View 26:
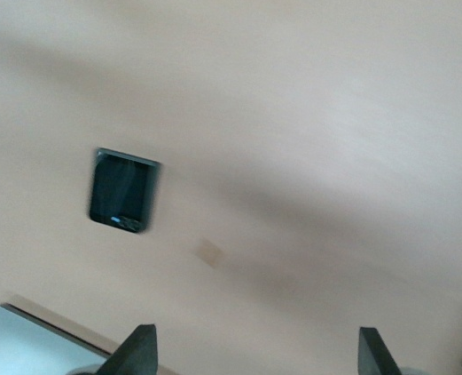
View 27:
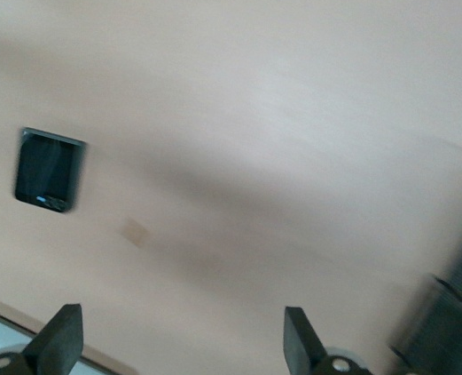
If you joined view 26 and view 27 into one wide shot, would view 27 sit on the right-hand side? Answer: Yes.
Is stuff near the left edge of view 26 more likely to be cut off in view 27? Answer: Yes.
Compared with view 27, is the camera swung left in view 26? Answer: Yes.
